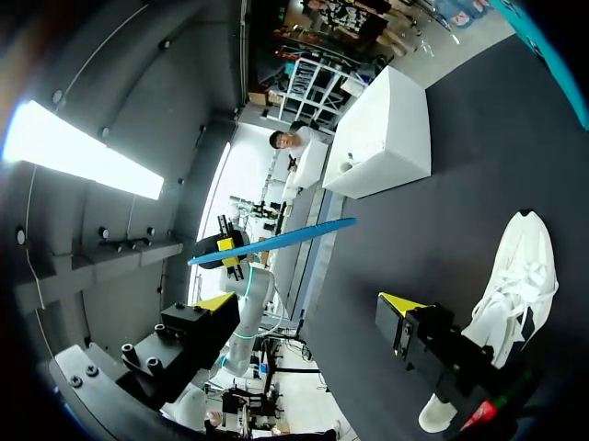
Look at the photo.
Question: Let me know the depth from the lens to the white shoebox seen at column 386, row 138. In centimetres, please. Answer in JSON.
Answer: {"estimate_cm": 32.8}

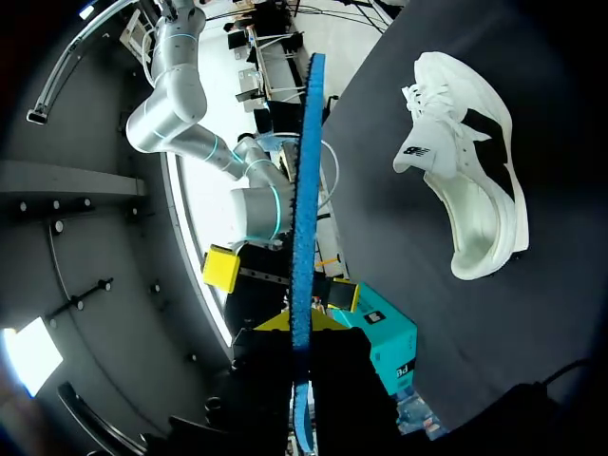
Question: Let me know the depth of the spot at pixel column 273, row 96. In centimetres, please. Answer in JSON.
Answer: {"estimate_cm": 285.8}

